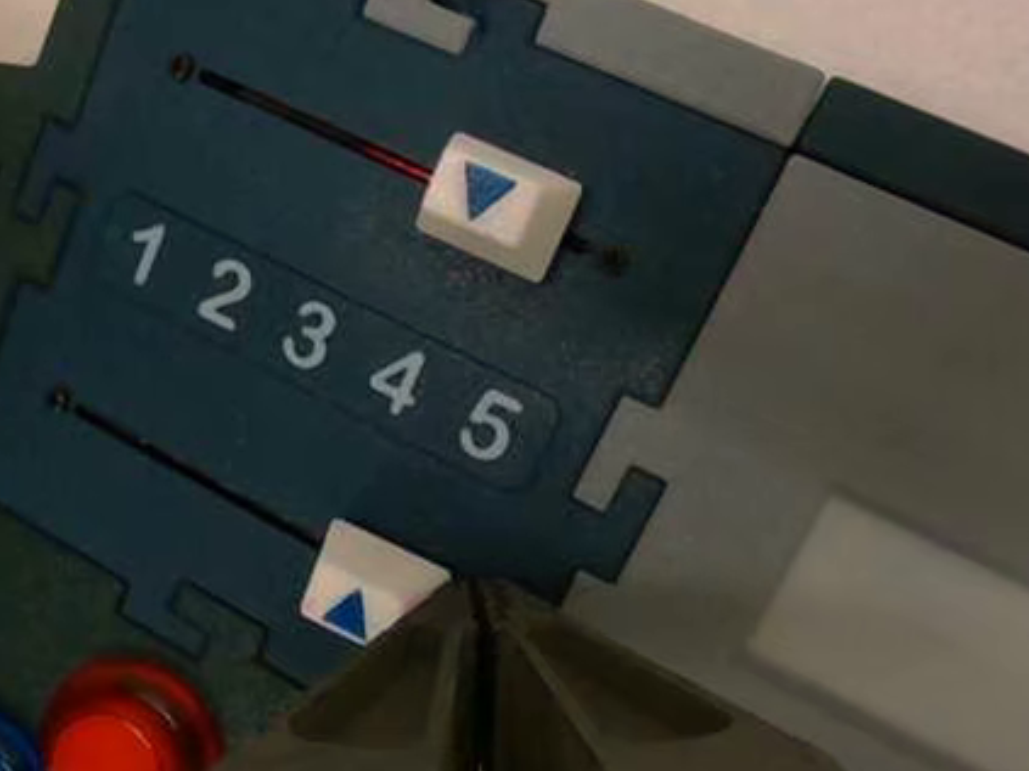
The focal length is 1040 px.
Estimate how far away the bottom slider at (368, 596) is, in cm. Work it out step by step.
Real size ≈ 1.5 cm
Endpoints: (348, 638), (393, 546)
Size in the image = √((393 − 348)² + (638 − 546)²) = 102 px
Distance from the camera = focal length × real size ÷ size in the image = 1040 × 1.5 ÷ 102 = 15.3 cm
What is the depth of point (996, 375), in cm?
13.0
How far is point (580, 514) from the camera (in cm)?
14.7
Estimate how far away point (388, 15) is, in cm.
14.7
